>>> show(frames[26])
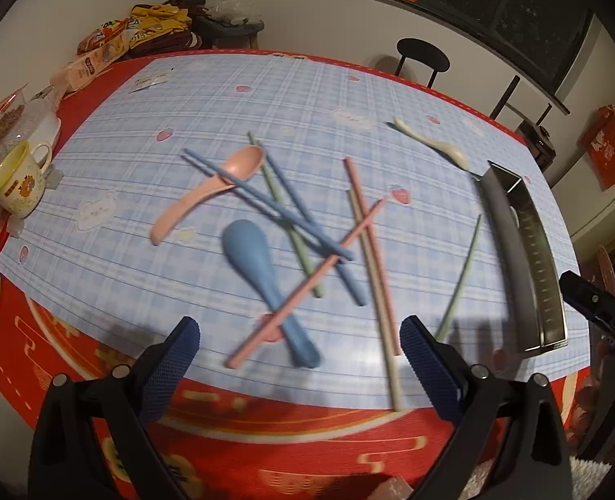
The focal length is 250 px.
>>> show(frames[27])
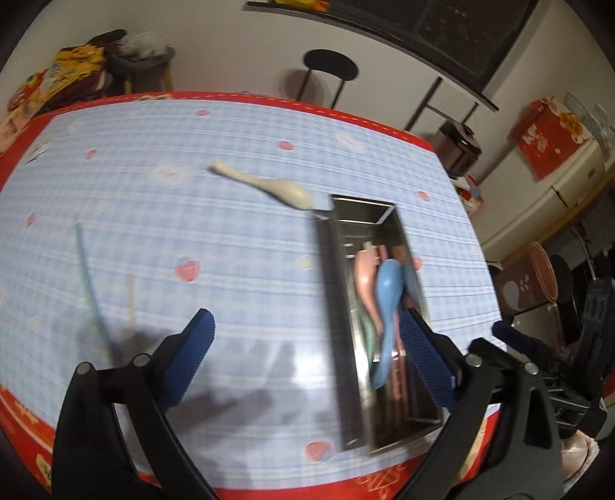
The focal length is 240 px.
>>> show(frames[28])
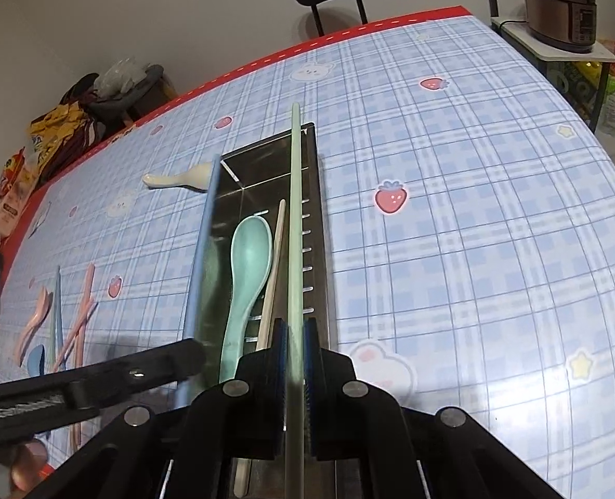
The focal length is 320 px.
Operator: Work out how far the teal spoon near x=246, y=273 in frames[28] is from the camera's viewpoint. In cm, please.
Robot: around 22.7 cm
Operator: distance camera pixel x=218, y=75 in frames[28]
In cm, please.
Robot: around 116.7 cm
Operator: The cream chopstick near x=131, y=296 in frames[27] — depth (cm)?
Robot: around 19.1 cm
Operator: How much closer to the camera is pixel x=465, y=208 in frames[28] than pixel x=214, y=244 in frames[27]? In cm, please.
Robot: 4.6 cm
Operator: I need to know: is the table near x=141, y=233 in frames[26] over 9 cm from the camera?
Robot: yes
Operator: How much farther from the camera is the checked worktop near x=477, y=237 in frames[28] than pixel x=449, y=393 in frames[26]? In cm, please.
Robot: 12.5 cm
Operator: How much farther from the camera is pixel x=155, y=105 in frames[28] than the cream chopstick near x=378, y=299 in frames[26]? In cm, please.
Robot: 96.6 cm
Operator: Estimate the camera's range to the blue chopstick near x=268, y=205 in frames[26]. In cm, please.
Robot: around 23.0 cm
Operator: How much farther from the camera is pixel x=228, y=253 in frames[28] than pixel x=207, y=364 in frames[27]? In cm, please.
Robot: 5.5 cm
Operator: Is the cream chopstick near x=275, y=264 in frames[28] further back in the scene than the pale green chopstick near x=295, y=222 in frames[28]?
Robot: yes
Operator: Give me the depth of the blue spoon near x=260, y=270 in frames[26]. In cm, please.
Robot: around 20.3 cm
